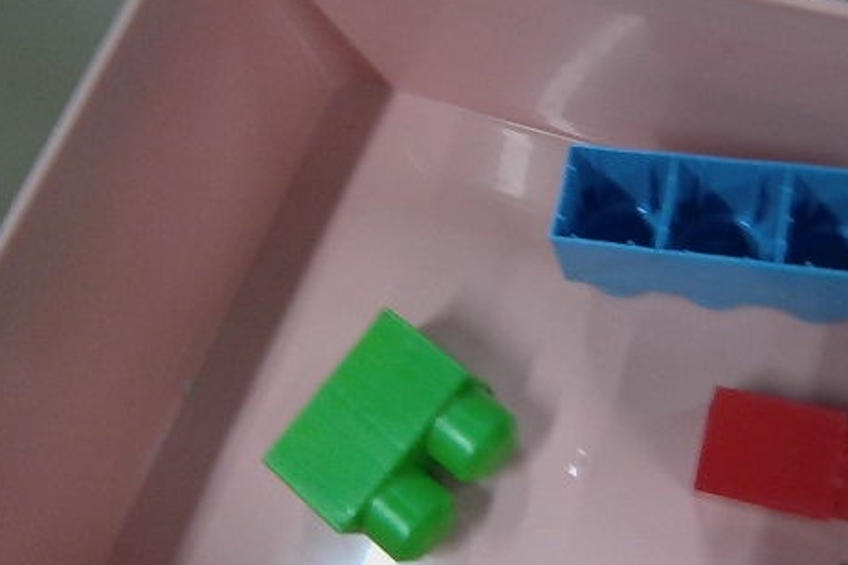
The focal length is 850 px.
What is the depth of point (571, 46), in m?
0.259
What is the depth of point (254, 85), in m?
0.305
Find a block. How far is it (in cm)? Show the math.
Position in the image: (399, 411)
Endpoints: (331, 526), (460, 366)
Size in pixels = sqrt((460 - 331)^2 + (526 - 366)^2) = 206 px
True size ≈ 6.2 cm
Depth = focal length * true size / size in pixels = 850 * 6.2 / 206 = 25.6 cm
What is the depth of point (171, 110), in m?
0.274
